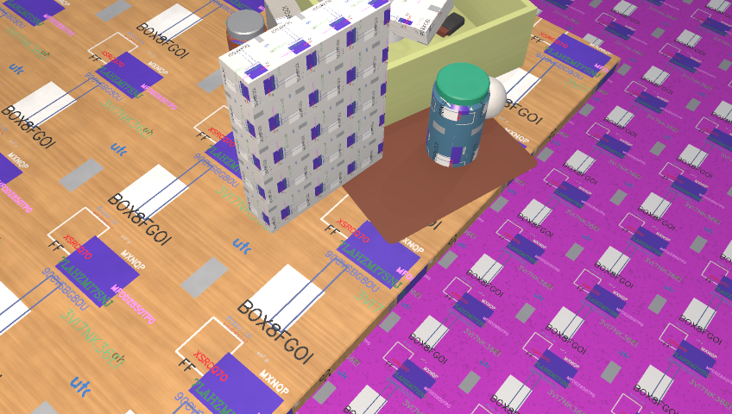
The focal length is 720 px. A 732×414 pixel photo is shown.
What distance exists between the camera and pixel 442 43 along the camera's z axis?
1.07 meters

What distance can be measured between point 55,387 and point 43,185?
32.3cm

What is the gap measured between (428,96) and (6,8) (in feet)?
2.56

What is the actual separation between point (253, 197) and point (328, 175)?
11.1 cm

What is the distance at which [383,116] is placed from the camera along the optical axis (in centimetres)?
101.5

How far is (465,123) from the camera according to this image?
3.272 feet

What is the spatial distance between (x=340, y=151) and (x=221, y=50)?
370 millimetres

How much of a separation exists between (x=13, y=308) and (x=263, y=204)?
34.8 centimetres

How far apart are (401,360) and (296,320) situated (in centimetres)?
73.2

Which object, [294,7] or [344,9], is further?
[294,7]

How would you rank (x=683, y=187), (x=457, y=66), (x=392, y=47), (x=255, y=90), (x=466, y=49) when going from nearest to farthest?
(x=255, y=90)
(x=457, y=66)
(x=466, y=49)
(x=392, y=47)
(x=683, y=187)

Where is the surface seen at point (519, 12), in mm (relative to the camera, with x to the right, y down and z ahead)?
(238, -302, 1113)

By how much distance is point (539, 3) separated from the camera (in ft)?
7.77

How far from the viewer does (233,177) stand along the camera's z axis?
1.06 metres

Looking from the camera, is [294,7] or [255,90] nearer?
[255,90]

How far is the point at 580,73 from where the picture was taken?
1208 millimetres

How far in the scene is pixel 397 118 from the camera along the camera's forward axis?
3.710ft

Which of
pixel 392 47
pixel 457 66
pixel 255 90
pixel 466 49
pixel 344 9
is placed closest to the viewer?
pixel 255 90

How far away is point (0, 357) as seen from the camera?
2.913 feet

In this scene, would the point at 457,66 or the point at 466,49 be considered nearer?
the point at 457,66

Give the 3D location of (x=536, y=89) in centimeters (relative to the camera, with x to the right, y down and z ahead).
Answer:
(28.2, -19.5, 118.4)

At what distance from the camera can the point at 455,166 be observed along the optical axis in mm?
1071

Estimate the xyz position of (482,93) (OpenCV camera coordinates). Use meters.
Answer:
(0.158, -0.154, 0.970)
